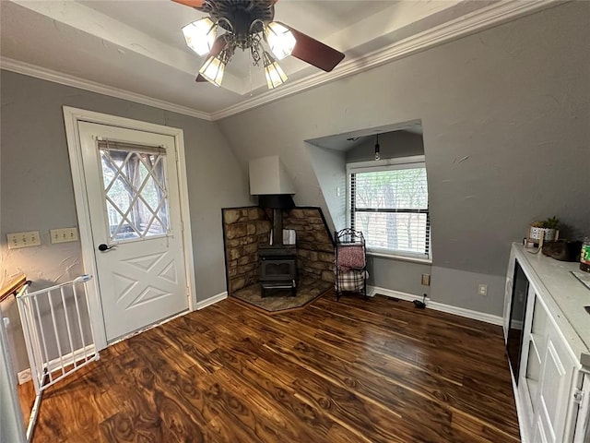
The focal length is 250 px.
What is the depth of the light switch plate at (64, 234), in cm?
203.9
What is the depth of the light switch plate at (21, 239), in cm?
185.0
